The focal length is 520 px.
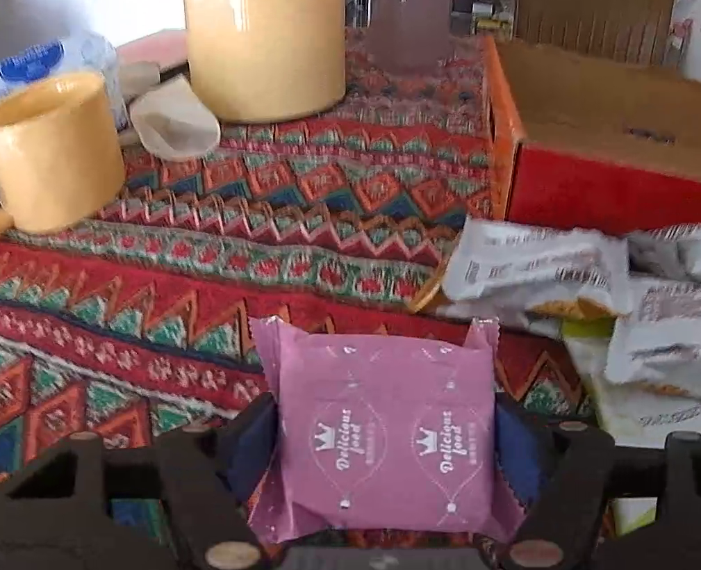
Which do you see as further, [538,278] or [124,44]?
[124,44]

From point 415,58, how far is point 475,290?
1.254 ft

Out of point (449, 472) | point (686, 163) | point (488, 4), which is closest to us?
point (449, 472)

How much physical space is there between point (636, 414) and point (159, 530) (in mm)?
167

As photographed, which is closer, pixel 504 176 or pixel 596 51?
pixel 504 176

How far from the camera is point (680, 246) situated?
7.39 inches

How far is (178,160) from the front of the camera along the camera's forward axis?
1.149 feet

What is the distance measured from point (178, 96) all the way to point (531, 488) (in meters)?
0.361

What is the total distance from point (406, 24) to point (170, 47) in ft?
0.967

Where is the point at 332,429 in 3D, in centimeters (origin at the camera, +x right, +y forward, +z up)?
(-0.5, 12.6, -3.6)

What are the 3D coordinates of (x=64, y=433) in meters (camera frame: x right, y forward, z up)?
(-0.116, 0.181, -0.060)

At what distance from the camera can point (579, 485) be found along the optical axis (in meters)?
0.075

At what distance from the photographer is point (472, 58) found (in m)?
0.547

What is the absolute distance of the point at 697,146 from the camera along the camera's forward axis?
0.388 m

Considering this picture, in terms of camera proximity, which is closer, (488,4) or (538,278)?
(538,278)

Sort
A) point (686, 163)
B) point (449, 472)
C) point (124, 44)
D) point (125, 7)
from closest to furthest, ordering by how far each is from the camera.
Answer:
point (449, 472) → point (686, 163) → point (124, 44) → point (125, 7)

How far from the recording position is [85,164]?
0.283 m

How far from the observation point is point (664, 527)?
58mm

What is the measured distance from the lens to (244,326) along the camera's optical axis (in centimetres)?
22.9

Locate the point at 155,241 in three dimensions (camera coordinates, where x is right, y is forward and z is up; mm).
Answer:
(-110, 277, 24)

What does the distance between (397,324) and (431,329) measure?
0.015 m

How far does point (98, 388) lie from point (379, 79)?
1.291 ft

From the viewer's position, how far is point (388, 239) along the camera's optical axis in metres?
0.277
